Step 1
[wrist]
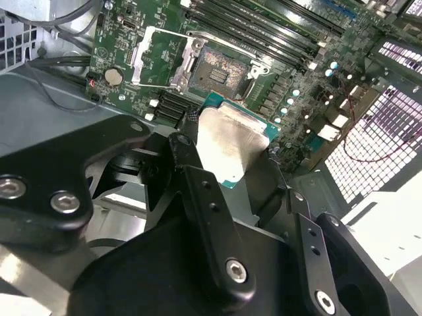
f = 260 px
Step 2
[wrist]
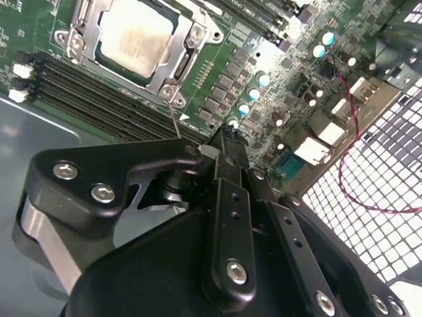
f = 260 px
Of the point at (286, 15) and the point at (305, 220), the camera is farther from the point at (286, 15).
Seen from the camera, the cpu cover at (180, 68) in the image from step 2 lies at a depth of 18.8 cm.
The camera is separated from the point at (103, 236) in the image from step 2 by 7.0 cm.
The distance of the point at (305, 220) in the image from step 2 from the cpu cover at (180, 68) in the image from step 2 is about 13.6 cm.
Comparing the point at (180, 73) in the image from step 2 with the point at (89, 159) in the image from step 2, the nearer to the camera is the point at (89, 159) in the image from step 2.
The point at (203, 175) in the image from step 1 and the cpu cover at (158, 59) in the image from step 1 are 24.7 cm apart.
